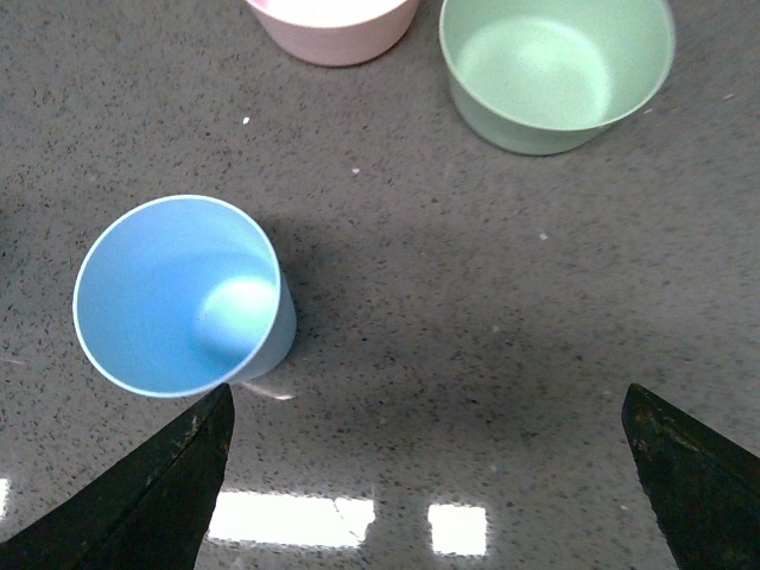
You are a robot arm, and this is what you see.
Q1. how far in front of the tool tip is the cup at (183, 303), along the approach
(A) 1.4 cm
(B) 5.9 cm
(C) 12.4 cm
(D) 2.9 cm
A1. (C) 12.4 cm

Q2. For alignment with the cup at (183, 303), what lateral step should the arm take?
(A) right 10.6 cm
(B) left 10.6 cm
A2. (B) left 10.6 cm

